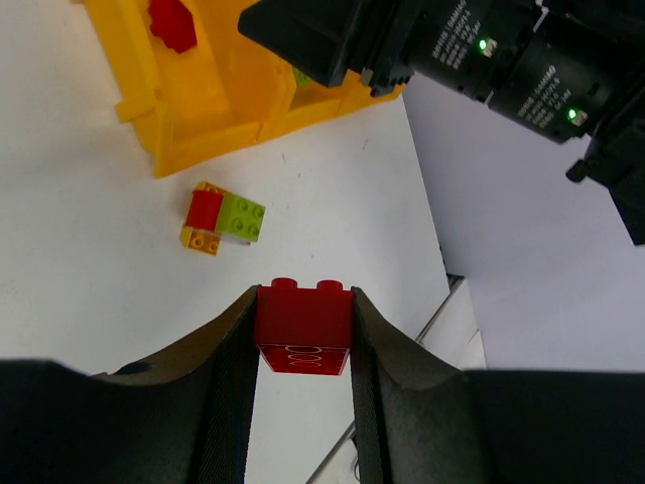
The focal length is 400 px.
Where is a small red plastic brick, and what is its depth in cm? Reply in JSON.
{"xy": [203, 216], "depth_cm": 32.5}
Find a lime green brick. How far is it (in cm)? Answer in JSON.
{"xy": [240, 217], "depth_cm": 32.1}
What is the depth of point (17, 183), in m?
0.27
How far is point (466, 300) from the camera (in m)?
0.77
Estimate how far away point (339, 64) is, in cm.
21.2
